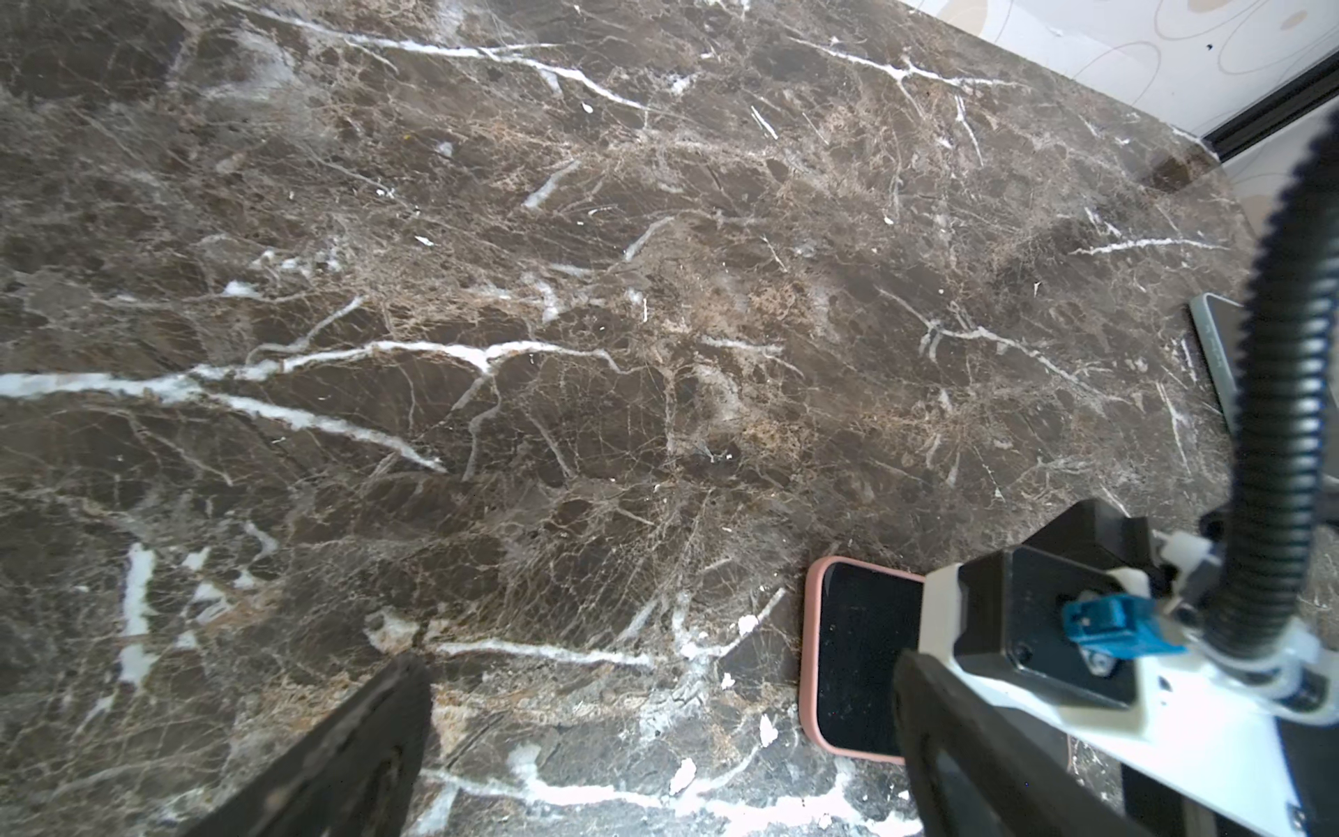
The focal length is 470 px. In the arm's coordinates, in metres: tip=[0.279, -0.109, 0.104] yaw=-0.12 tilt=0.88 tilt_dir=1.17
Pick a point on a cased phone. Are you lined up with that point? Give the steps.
Cased phone: pixel (857, 652)
Where the gripper would land, going straight down: (578, 653)
Error right in the image ≈ 0.121 m
Error up in the image ≈ -0.003 m
Image right, in the arm's axes = (cos(yaw), sin(yaw)) = (cos(-0.12), sin(-0.12)) = (0.993, -0.120)
Image up, in the arm's axes = (-sin(yaw), cos(yaw)) = (0.120, 0.993)
Move = error right × image right + error up × image up = 0.121 × (0.993, -0.120) + (-0.003) × (0.120, 0.993) = (0.120, -0.017) m
Goal = tip + move = (0.279, -0.109) + (0.120, -0.017) = (0.399, -0.126) m
Length of the move = √(0.120² + (-0.017)²) = 0.121 m
Lined up (within 0.02 m)? 0.121 ≥ 0.02, so no
